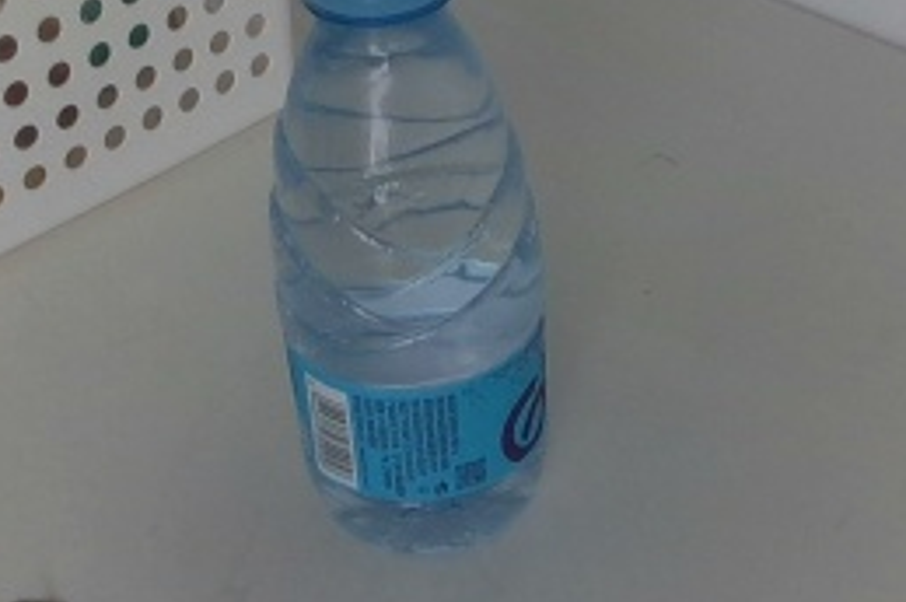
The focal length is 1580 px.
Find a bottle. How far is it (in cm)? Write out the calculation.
Pixel: (404, 222)
Endpoints: (275, 236), (533, 214)
Size in the image = √((533 - 275)² + (236 - 214)²) = 259 px
Actual size ≈ 5.8 cm
Depth = focal length × actual size / size in the image = 1580 × 5.8 / 259 = 35.4 cm
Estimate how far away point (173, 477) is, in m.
0.43
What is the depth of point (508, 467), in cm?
39.3
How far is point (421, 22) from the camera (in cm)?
31.8
